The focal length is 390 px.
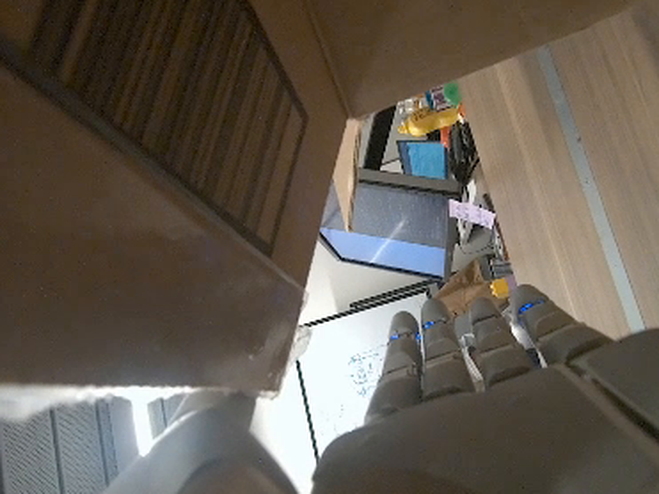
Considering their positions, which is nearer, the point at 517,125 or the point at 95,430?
the point at 517,125

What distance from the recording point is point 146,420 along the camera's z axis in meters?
1.714

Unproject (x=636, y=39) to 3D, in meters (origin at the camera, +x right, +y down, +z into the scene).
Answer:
(0.142, -0.086, 0.185)

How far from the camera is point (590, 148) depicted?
24.6 centimetres

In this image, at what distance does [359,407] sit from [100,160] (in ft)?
6.736

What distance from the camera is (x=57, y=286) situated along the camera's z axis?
0.063 metres

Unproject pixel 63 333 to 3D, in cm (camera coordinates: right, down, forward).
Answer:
(-4.3, 1.3, 6.5)

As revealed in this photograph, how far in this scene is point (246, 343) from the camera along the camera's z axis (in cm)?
11.5

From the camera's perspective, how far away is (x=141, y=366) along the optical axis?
8.2cm

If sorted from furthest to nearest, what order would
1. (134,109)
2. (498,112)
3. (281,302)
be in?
(498,112)
(281,302)
(134,109)

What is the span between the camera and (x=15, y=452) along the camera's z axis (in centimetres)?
131.4

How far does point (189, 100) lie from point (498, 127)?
412 mm

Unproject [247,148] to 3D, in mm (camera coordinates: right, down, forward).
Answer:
(-20, -22, 104)

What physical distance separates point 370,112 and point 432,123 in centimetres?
122.9

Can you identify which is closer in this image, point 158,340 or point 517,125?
point 158,340

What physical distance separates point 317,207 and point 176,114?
2.77 inches

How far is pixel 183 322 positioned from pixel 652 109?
219mm

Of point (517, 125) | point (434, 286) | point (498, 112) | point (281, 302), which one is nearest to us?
point (281, 302)

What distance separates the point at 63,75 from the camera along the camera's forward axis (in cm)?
6.0

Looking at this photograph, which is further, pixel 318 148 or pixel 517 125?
pixel 517 125

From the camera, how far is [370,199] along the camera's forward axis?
2.440 ft

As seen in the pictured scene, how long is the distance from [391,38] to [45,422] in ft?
5.913

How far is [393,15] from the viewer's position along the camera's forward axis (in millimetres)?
129
